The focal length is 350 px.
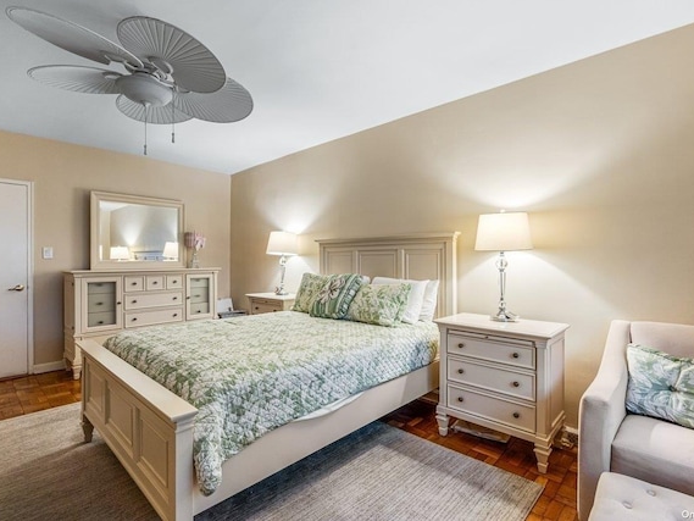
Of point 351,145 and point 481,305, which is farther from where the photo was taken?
point 351,145

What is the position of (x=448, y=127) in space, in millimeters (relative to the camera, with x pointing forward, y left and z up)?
(2860, -846, 1106)

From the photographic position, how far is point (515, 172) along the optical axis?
2.50 meters

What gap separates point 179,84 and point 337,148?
6.78 ft

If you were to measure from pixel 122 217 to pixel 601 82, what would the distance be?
189 inches

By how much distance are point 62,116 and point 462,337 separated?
3873 mm

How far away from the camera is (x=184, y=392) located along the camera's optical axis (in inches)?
59.7

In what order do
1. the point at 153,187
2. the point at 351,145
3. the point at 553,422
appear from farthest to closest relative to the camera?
the point at 153,187, the point at 351,145, the point at 553,422

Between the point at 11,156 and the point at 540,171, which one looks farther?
the point at 11,156

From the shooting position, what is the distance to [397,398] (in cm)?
232

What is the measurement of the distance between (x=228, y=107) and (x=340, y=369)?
1.66 m

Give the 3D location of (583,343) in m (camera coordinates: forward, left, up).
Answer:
(2.22, -1.56, -0.54)

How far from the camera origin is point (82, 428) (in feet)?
7.86

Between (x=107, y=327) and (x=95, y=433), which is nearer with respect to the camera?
(x=95, y=433)

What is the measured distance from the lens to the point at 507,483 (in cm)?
182

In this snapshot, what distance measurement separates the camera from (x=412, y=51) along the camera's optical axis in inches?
84.6

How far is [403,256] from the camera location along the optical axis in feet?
10.2

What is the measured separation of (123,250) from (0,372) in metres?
1.60

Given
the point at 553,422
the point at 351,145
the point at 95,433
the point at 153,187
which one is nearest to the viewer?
the point at 553,422

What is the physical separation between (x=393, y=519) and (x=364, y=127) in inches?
122

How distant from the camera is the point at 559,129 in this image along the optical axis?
7.54ft

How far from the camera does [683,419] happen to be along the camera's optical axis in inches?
58.0

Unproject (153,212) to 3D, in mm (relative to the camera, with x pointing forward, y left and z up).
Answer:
(4472, 2429, 600)
